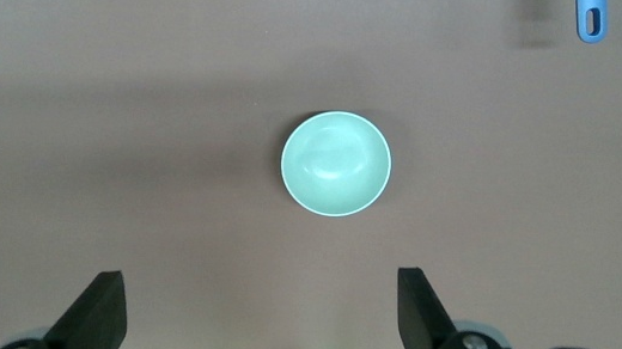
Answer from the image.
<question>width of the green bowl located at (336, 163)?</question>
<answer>5.5 inches or so.</answer>
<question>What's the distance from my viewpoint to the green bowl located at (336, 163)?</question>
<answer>24.3 inches.</answer>
